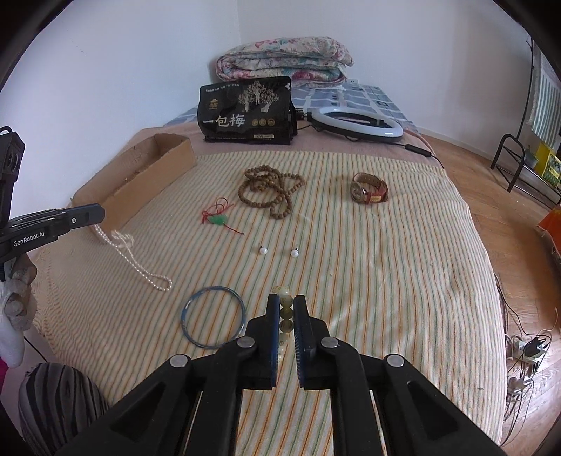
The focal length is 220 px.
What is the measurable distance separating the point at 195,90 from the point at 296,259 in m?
1.144

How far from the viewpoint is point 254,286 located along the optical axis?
22.6 cm

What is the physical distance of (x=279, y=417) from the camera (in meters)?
0.140

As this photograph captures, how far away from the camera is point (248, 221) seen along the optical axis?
0.286 meters

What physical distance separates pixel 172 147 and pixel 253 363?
497mm

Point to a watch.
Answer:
(368, 191)

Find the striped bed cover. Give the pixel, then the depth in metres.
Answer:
[385, 280], 0.218 metres

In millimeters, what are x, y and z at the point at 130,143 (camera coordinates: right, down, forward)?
(-544, -356, 571)

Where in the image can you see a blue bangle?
[214,317]

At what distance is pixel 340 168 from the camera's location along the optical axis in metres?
0.356

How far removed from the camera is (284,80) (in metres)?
0.352

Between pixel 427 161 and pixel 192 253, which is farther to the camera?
pixel 427 161

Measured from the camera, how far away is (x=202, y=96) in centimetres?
41.6

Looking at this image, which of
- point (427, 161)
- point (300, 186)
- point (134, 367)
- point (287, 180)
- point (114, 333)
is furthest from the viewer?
point (427, 161)

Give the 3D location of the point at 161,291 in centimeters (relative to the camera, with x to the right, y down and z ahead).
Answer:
(-14.4, 5.7, 22.6)

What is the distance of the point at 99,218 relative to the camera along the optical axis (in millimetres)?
164

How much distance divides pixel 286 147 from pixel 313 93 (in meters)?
0.679

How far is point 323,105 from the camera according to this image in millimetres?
709

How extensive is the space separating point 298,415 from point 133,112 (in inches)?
38.26

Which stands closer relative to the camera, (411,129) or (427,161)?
(427,161)
